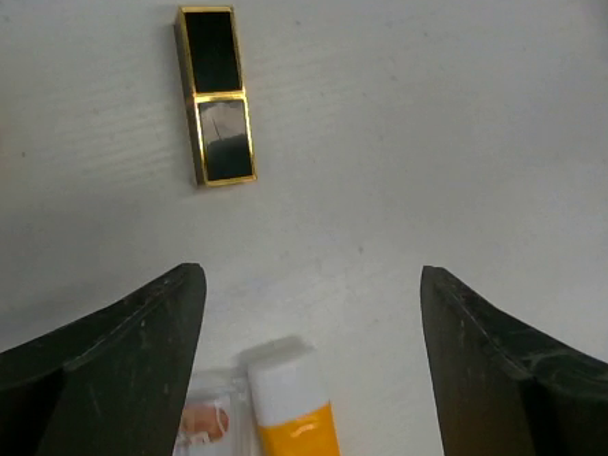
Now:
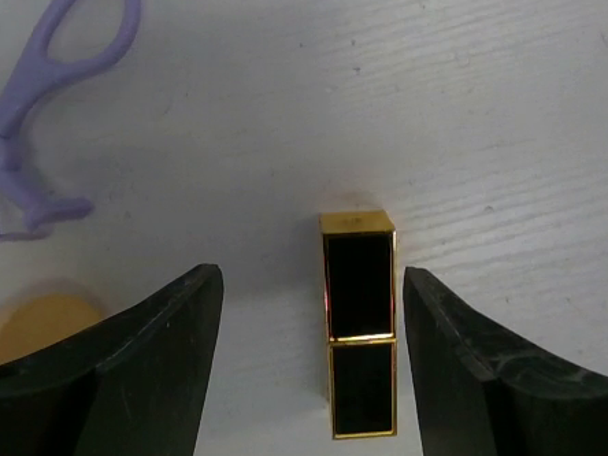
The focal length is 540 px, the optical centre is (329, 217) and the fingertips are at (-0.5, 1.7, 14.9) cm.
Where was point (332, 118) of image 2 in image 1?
out of view
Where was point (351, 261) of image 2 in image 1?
[204, 29]
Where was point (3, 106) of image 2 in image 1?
out of view
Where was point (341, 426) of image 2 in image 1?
[209, 174]
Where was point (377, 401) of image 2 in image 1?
[238, 149]
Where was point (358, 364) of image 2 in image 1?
[218, 117]
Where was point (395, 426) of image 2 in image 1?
[255, 172]
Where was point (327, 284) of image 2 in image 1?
[188, 50]
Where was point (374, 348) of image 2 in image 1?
[229, 103]
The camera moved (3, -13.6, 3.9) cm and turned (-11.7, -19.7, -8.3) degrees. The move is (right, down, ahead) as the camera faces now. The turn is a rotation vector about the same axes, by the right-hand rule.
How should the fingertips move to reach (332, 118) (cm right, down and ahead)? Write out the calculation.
Same point in image 1: out of view, so can't triangulate
Estimated depth: about 17.5 cm
Right of the camera = (x - centre x) * depth / focal length = (332 - 329) * 17.5 / 540 = 0.1 cm
Down from the camera = (y - centre y) * depth / focal length = (118 - 217) * 17.5 / 540 = -3.2 cm
From the fingertips = (right, down, depth) - fingertips = (0.1, -3.2, 17.5) - (-0.5, 1.7, 14.9) = (0.6, -4.9, 2.6) cm
Between the fingers? no
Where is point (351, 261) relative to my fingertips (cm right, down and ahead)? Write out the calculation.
Same point in image 1: (204, 29)
Lens distortion: small
Corrected for the turn = (204, 29) rotated by (11.7, 19.7, 8.3) degrees = (429, -108)
Shift in y = -108 - 261 = -369 px
Pixels from centre = -108 - 217 = -325 px
Depth = (focal length * move down - pixels from centre * move ahead) / shift = (540 * (-13.6) - (-325) * 3.9) / (-369) = (-7344 - (-1267.5)) / (-369) = -6076.5 / (-369) = 16.5 cm
Right of the camera = (x - centre x) * depth / focal length = (351 - 329) * 16.5 / 540 = 0.7 cm
Down from the camera = (y - centre y) * depth / focal length = (261 - 217) * 16.5 / 540 = 1.3 cm
From the fingertips = (right, down, depth) - fingertips = (0.7, 1.3, 16.5) - (-0.5, 1.7, 14.9) = (1.2, -0.4, 1.6) cm
Between the fingers? maybe
